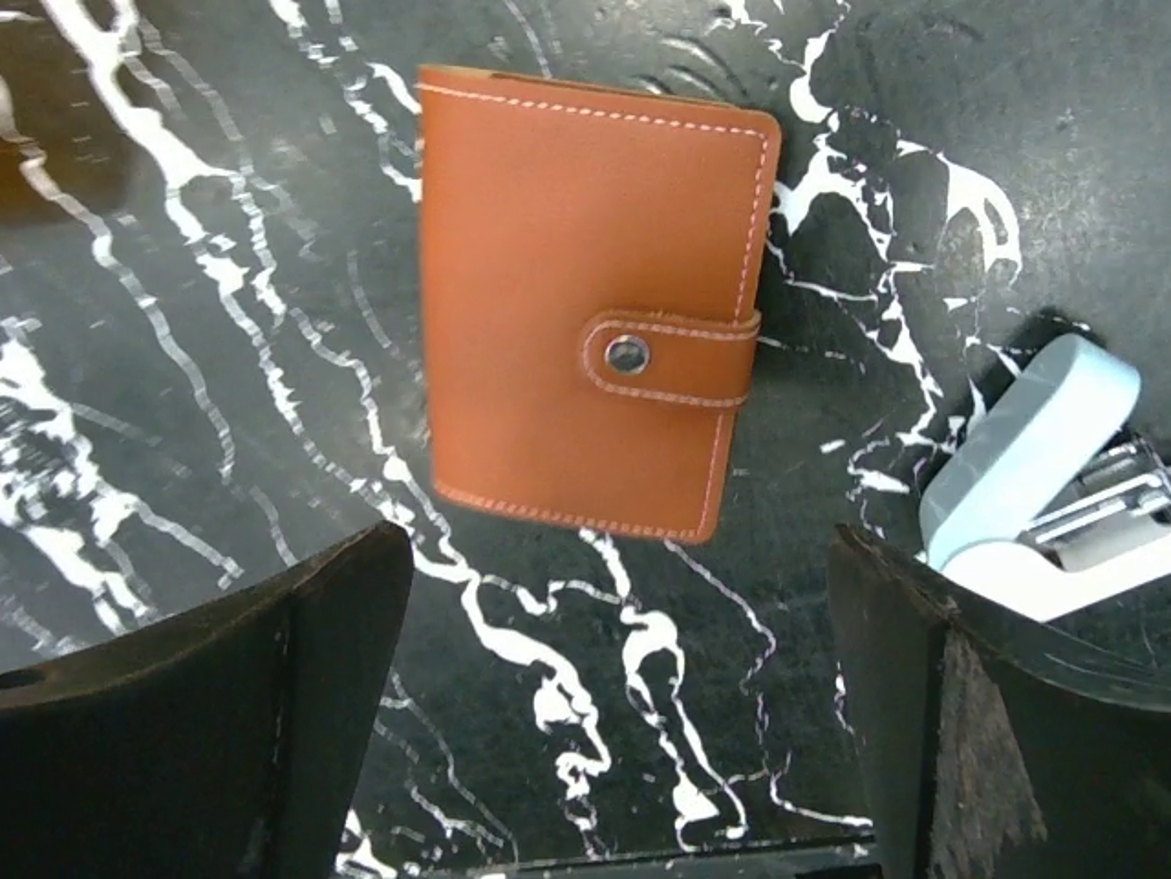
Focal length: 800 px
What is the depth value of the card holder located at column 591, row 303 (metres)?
0.177
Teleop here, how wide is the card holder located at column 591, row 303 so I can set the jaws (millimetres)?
79
